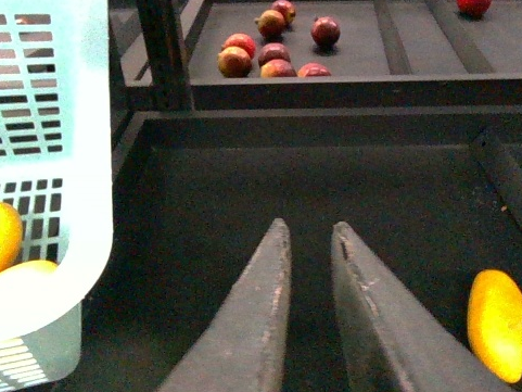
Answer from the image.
Q: Need to know: does aligning with the basket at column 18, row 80 require a leftward move of the jaws?
(a) Yes (b) No
A: a
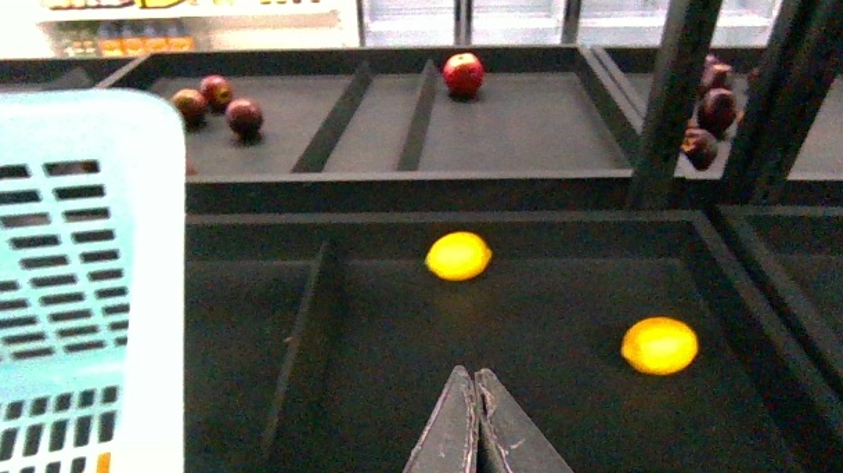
Q: Need to know: does aligning with the light teal slotted plastic basket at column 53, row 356 require a leftward move of the jaws?
(a) No (b) Yes
A: b
